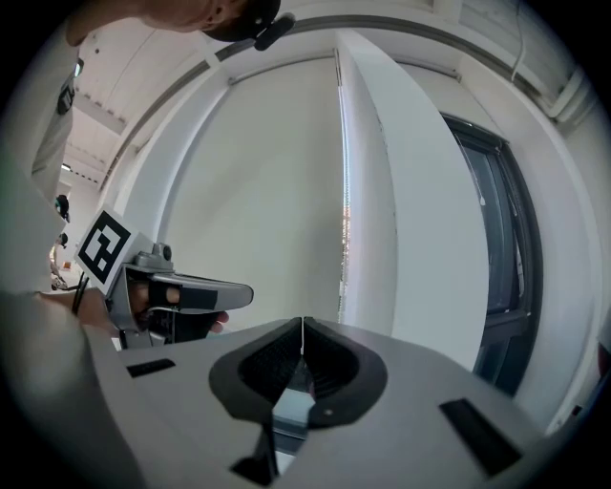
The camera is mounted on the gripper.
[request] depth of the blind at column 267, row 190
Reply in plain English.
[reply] Along the camera's viewing axis, the blind at column 267, row 190 is 35.4 cm out.
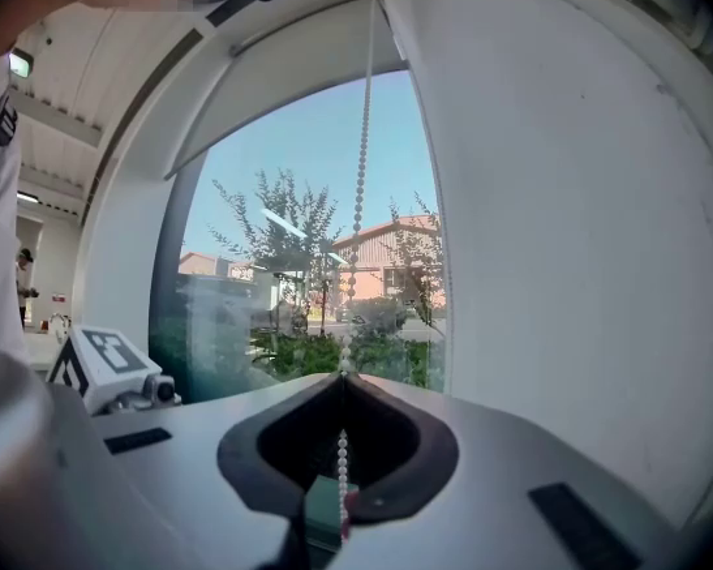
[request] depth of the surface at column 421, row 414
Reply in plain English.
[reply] Along the camera's viewing axis, the surface at column 421, row 414 is 6.6 cm out.
